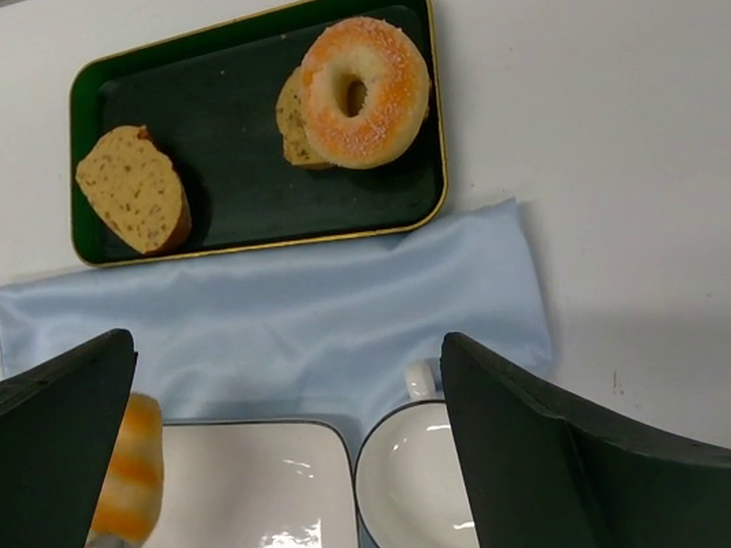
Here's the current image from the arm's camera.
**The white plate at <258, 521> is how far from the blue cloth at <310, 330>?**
14.1 cm

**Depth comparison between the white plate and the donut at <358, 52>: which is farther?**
The white plate

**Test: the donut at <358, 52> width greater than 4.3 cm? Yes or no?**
Yes

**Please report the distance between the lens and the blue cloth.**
38.5 cm

